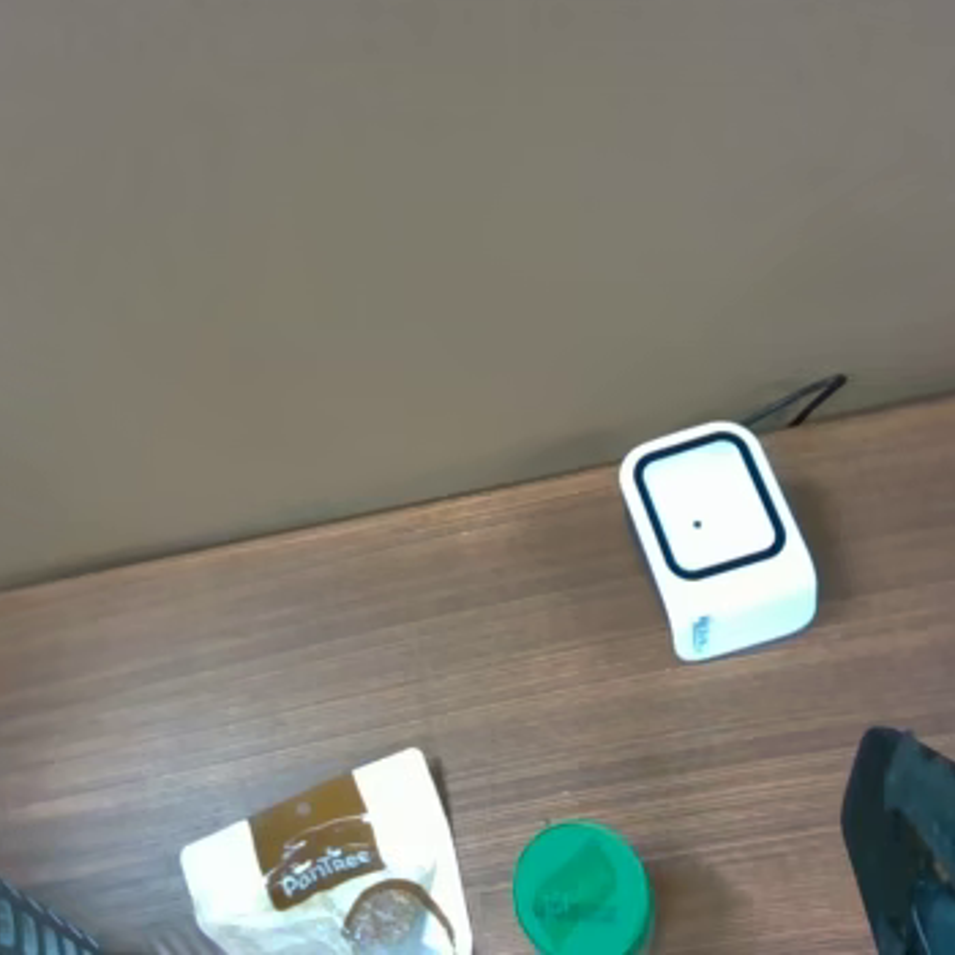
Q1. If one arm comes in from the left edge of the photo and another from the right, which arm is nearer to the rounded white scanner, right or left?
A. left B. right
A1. B. right

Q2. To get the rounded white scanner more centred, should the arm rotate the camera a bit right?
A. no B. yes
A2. B. yes

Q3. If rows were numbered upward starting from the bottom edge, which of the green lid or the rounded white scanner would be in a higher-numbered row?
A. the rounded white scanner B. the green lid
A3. A. the rounded white scanner

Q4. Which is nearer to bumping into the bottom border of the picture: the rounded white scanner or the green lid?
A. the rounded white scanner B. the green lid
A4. B. the green lid

